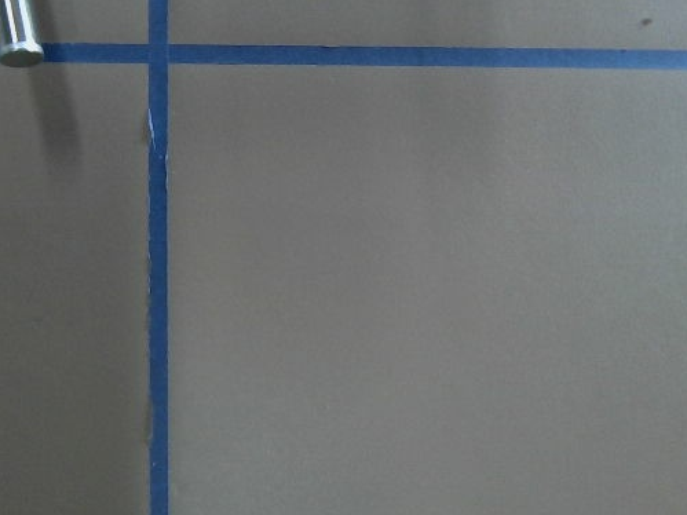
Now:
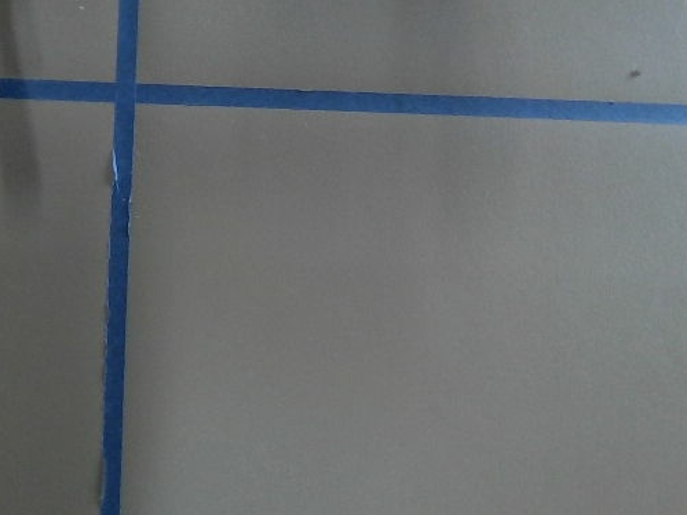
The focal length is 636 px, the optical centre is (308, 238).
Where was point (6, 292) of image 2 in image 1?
[52, 248]
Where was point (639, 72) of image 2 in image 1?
[650, 19]
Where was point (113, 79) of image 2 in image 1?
[146, 40]
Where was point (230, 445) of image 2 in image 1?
[269, 385]
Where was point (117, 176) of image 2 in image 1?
[154, 134]
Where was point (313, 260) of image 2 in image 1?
[342, 210]
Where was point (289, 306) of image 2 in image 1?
[321, 253]
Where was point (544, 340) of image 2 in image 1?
[563, 280]
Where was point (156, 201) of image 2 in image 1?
[191, 157]
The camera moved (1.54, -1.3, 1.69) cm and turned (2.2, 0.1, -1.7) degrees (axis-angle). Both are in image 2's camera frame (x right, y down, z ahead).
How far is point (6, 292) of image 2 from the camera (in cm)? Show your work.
In image 1: (52, 248)
Lens distortion: small
Without the rotation = (52, 248) rotated by (-2.2, -0.1, 1.7) degrees = (50, 265)
Parallax in x = 50 - 6 = 44 px
Pixels from centre = 50 - 308 = -258 px
Depth = (focal length · move right - pixels from centre · move ahead) / parallax = (636 · 1.54 - (-258) · 1.69) / 44 = (979.44 - (-436.02)) / 44 = 1415.46 / 44 = 32.2 cm
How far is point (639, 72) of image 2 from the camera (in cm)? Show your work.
In image 1: (650, 19)
Lens distortion: small
Without the rotation = (650, 19) rotated by (-2.2, -0.1, 1.7) degrees = (650, 56)
Parallax in y = 56 - 72 = -16 px
Pixels from centre = 56 - 238 = -182 px
Depth = (focal length · move down - pixels from centre · move ahead) / parallax = (636 · (-1.3) - (-182) · 1.69) / (-16) = (-826.8 - (-307.58)) / (-16) = -519.22 / (-16) = 32.5 cm
